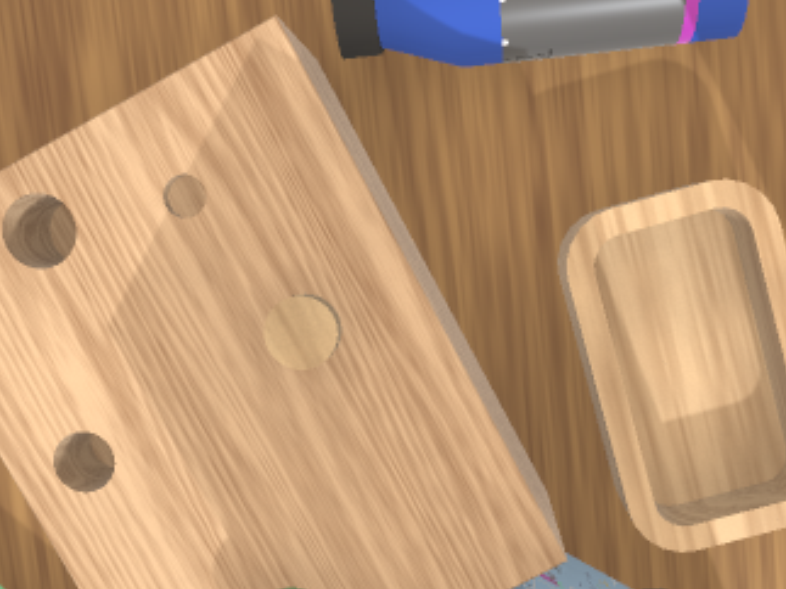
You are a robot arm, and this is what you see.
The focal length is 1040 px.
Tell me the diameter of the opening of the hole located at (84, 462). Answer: approximately 1.8 centimeters
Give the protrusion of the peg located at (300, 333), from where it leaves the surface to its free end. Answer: approximately 0.9 centimeters
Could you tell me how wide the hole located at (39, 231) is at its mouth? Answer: approximately 2.1 centimeters
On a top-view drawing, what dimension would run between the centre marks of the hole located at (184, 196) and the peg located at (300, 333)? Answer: approximately 4.9 centimeters
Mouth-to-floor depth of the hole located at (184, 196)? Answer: approximately 0.5 centimeters
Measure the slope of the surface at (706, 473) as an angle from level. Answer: approximately 0°
